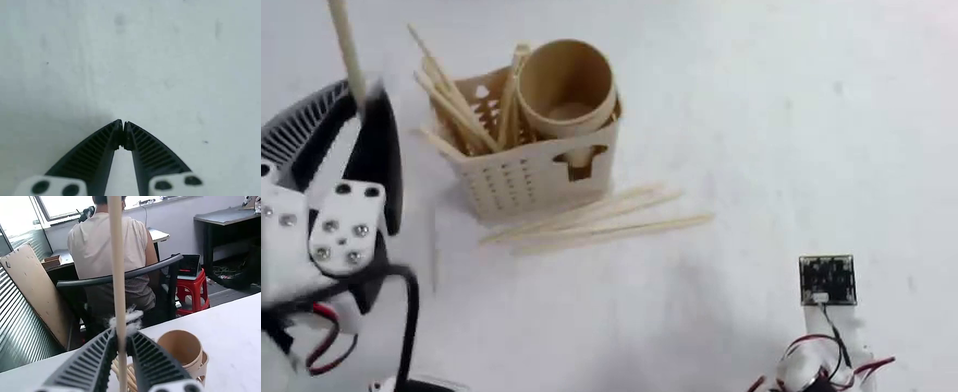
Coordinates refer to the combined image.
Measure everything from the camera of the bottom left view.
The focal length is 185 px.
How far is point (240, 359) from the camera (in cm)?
46.0
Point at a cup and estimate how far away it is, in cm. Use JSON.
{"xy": [181, 347], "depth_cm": 36.2}
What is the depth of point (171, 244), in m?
2.454
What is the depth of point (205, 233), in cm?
229.6
